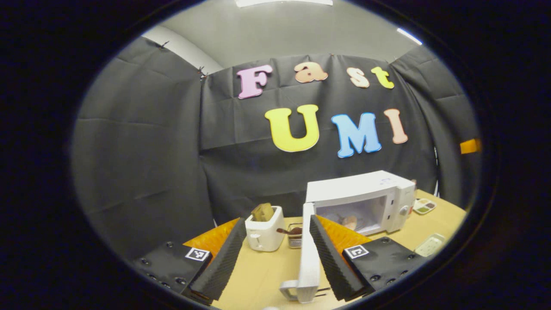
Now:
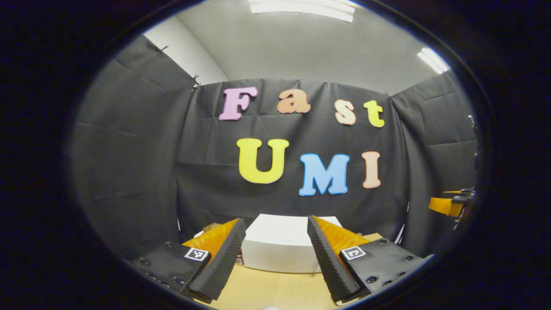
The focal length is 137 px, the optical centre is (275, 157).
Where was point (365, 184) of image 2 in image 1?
[394, 140]
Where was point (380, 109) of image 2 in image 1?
[386, 73]
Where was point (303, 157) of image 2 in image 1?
[334, 119]
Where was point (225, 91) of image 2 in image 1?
[238, 73]
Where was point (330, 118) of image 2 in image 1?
[347, 82]
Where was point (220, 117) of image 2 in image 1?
[240, 96]
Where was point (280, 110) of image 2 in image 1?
[299, 81]
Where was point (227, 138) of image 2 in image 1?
[253, 114]
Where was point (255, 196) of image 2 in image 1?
[295, 167]
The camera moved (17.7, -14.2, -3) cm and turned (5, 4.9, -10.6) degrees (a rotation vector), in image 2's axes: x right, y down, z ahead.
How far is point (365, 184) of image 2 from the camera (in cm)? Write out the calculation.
Same point in image 1: (394, 140)
Lens distortion: too large to triangulate
Estimated depth ≈ 85.5 cm
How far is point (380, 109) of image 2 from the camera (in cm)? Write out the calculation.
Same point in image 1: (386, 73)
Lens distortion: too large to triangulate
Estimated depth ≈ 96.9 cm
